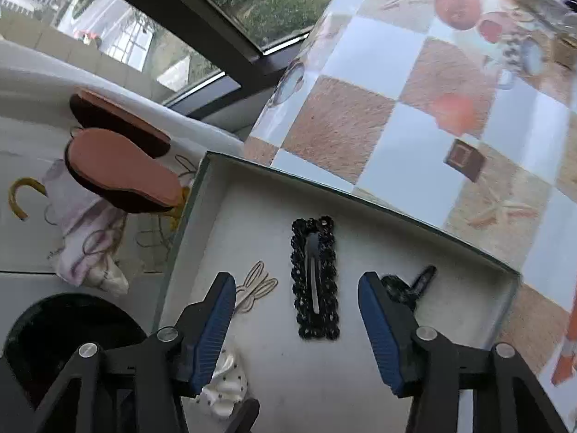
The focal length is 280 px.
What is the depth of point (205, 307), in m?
0.087
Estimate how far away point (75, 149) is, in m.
0.310
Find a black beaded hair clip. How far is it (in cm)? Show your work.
Location: (314, 256)
Opposite edges: (292, 279), (335, 277)
Size in the image = √((335 − 292)² + (279 − 277)²) = 43 px
Physical size ≈ 2.7 cm
Depth = focal length × physical size / size in the image = 280 × 2.7 / 43 = 17.6 cm
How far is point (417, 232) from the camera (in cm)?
14.7
